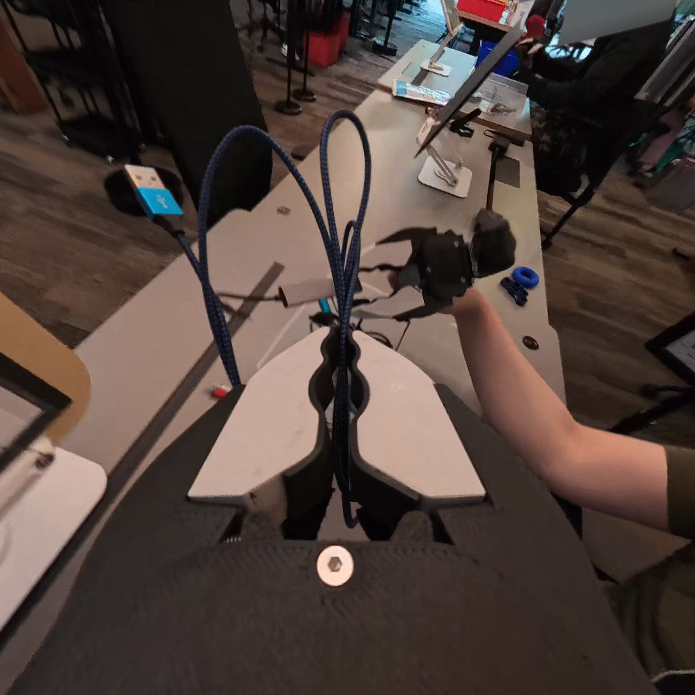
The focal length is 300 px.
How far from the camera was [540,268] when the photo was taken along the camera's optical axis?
844mm

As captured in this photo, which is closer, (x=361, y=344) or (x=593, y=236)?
(x=361, y=344)

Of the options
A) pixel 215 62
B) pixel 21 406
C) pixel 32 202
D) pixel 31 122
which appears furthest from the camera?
pixel 31 122

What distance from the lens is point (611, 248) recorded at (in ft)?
7.946

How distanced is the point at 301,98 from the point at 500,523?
3.801m

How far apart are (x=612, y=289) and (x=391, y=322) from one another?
2316mm

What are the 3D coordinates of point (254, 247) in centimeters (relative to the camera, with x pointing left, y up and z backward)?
(19.0, 20.4, -62.6)

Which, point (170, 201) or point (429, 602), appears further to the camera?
point (170, 201)

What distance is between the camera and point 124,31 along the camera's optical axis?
532 millimetres

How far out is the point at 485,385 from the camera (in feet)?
1.406

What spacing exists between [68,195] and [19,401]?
206.3cm

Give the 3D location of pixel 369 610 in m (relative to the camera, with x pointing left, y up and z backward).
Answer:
(-0.003, -0.039, -0.044)

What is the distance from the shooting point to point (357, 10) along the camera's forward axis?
14.181 ft

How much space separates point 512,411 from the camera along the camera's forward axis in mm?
414

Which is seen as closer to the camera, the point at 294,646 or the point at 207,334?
the point at 294,646

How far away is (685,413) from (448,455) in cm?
224.8

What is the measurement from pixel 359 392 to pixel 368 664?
64 mm

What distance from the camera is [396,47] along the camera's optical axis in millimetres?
4821

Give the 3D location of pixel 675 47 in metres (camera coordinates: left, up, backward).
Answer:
(-1.118, 1.020, -1.067)

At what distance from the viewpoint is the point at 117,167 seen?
1.846 m

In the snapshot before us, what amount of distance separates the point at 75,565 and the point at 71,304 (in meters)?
1.374

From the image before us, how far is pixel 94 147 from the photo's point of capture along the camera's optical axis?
1.817 m

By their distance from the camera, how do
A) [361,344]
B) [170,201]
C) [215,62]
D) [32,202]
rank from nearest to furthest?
[361,344], [170,201], [215,62], [32,202]
